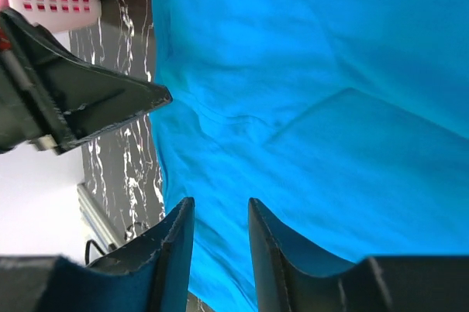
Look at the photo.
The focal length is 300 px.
The basket at <58, 1>, left or right of the fingertips, and how much?

190 mm to the left.

How far is the turquoise cloth at <318, 87> from the end of the gripper fingers?

Approx. 93 mm.

How far ahead, along the approach direction, is the basket at <58, 1> from the gripper fingers?

Approx. 290 mm.

